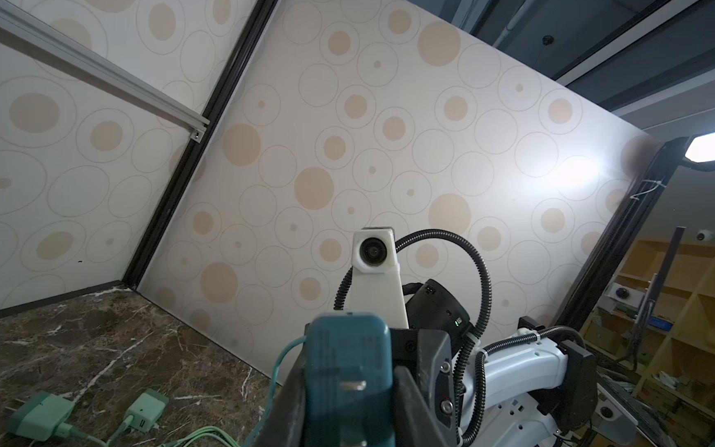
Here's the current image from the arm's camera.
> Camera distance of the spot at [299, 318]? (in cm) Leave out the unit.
72.8
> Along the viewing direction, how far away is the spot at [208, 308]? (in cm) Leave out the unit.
73.2
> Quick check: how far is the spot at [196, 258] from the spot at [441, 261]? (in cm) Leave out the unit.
65.2
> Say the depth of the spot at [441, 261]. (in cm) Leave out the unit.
71.6
